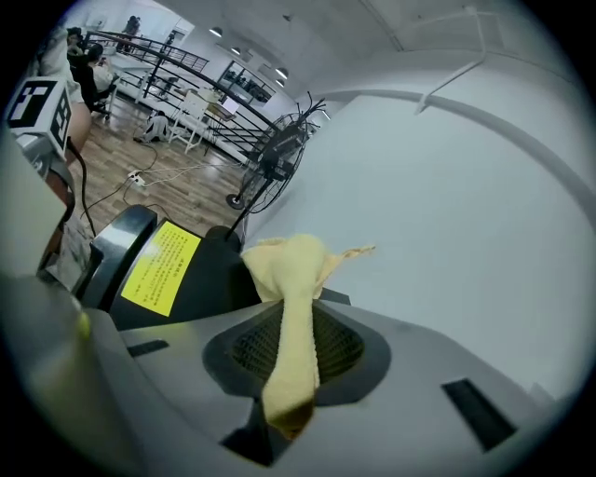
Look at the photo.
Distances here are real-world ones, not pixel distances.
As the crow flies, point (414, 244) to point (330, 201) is 20 inches.
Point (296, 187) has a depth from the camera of 48 inches.
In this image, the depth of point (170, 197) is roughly 49 inches.
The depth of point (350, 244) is 24 inches.
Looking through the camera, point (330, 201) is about 32 inches away.
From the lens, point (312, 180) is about 42 inches away.
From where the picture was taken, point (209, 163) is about 80 inches away.
